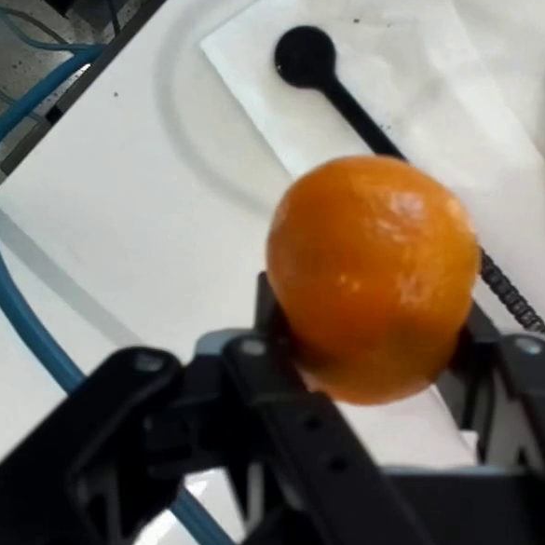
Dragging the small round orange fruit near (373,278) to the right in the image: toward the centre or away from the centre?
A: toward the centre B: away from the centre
B
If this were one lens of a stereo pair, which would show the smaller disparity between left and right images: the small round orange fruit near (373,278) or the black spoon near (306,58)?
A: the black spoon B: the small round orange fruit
A
